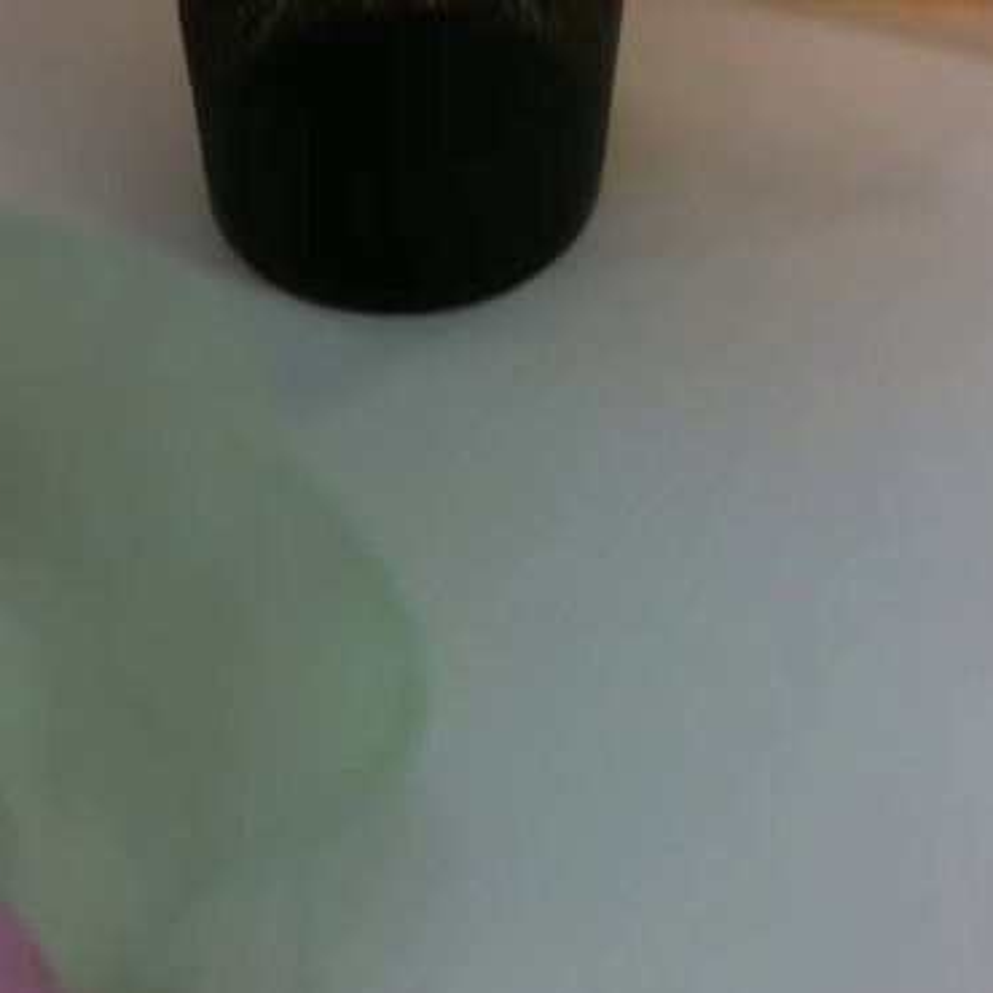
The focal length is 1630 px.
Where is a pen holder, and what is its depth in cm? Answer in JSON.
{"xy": [395, 138], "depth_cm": 28.1}
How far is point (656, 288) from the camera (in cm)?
31.4
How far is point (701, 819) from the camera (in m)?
0.257
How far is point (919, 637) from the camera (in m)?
0.271
